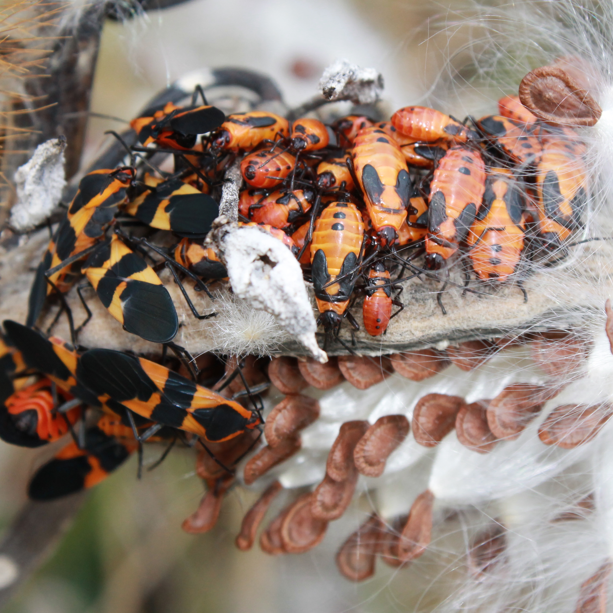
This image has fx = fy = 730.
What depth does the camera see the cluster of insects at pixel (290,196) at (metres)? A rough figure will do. About 0.06 m from the camera.
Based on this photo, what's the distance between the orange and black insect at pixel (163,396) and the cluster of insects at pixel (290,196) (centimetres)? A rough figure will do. I'd say 2 cm.
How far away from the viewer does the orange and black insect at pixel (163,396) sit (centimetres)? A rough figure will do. 6 cm, roughly.
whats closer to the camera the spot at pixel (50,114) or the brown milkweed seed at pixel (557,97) Should be the brown milkweed seed at pixel (557,97).
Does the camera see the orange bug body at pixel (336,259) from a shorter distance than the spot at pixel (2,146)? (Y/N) Y
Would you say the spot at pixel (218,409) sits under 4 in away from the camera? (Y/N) Y
